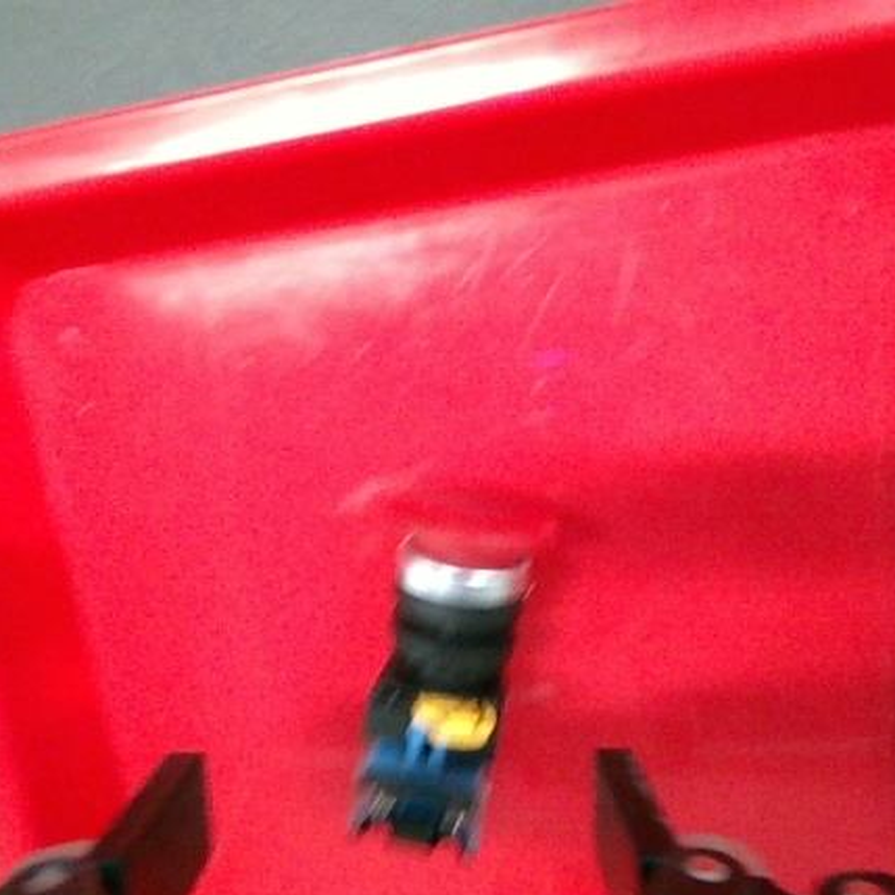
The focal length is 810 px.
How far must the end effector move forward until its tips are level with the red tray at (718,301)? Tell me briefly.
Answer: Approximately 2.3 centimetres.
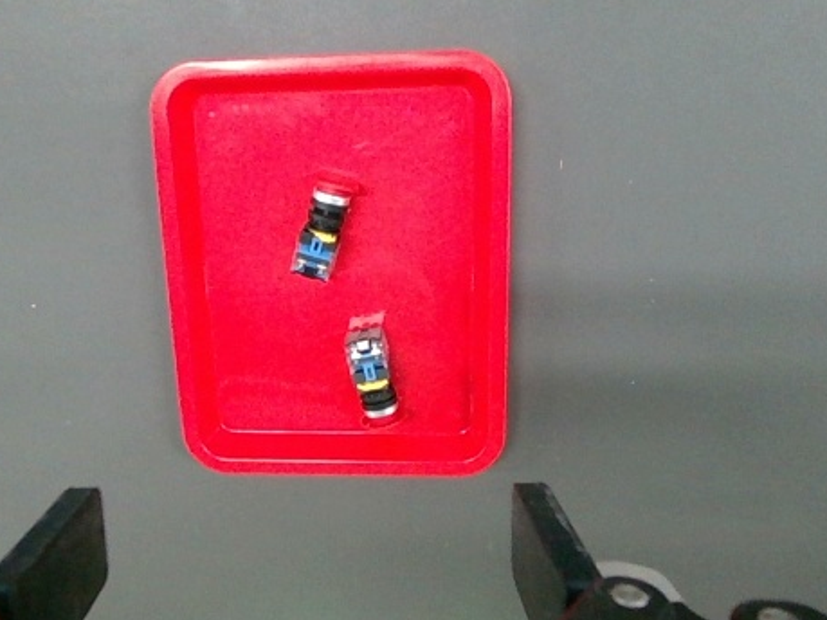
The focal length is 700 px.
How far must the end effector move forward until its tips are level with the red tray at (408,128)? Tell me briefly.
Answer: Approximately 38.3 centimetres.
